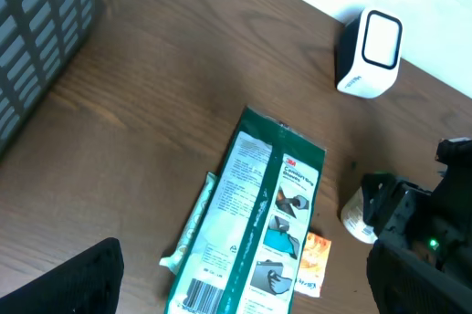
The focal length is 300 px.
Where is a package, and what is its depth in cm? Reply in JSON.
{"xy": [236, 277], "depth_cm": 32.6}
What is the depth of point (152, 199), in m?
0.360
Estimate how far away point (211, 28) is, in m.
0.455
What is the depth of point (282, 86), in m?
0.474
